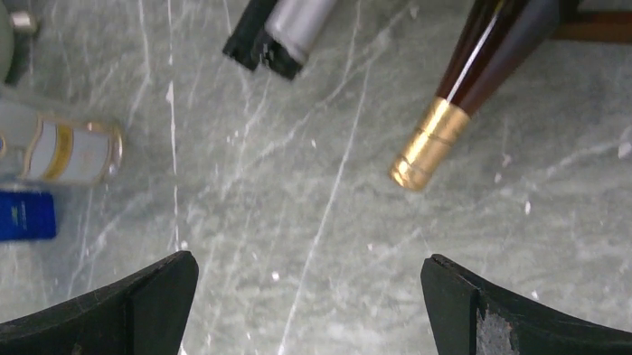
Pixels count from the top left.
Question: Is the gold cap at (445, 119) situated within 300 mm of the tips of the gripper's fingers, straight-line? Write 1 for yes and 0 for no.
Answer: 1

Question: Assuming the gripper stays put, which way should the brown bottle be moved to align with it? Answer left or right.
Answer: left

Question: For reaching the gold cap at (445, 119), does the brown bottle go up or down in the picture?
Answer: down

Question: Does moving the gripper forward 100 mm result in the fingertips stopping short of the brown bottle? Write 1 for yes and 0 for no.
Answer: 1

